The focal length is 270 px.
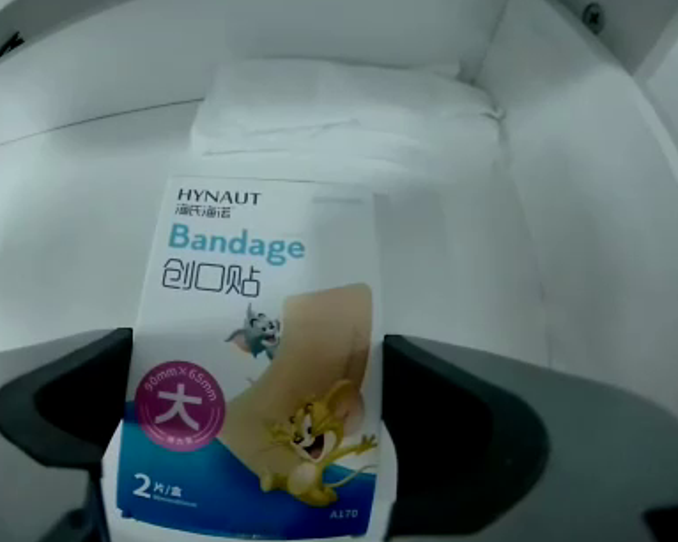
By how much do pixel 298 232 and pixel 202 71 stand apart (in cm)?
11.6

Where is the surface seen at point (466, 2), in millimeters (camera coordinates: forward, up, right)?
(98, 129, 79)

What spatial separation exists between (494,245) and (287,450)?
12.7 cm

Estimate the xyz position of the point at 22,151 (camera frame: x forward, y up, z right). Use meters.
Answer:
(0.108, 0.092, -0.271)

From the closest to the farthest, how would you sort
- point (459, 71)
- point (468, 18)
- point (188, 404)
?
point (188, 404) < point (468, 18) < point (459, 71)

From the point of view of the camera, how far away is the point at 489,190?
5.53 inches

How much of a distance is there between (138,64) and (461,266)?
211 mm

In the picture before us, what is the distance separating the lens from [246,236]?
10.2 cm

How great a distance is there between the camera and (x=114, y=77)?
9.7cm

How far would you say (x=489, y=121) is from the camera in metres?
0.131

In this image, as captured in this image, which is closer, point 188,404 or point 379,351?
point 188,404

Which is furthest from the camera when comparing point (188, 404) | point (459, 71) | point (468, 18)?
point (459, 71)

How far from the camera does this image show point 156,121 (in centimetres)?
12.7

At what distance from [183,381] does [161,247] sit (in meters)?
0.054

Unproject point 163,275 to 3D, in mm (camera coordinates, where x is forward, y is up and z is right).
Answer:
(91, -4, -68)

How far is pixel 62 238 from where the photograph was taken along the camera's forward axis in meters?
0.105

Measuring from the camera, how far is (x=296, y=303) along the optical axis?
10.4 cm

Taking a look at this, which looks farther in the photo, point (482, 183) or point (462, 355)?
point (482, 183)

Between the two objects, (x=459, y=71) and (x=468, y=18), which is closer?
(x=468, y=18)

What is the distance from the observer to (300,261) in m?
0.106

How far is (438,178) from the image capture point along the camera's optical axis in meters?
0.137

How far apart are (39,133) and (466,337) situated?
0.341m

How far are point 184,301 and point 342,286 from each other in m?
0.062
